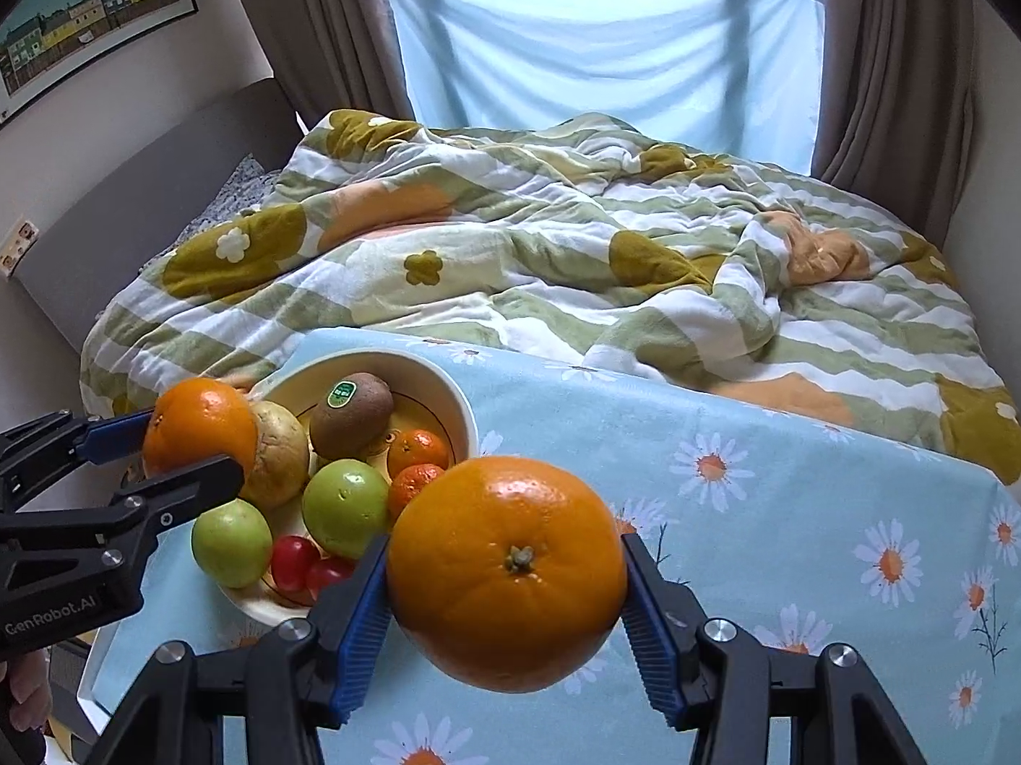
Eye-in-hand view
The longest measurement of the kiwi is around 6.5 cm.
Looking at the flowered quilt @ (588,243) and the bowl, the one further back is the flowered quilt.
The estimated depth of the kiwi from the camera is 27.2 cm.
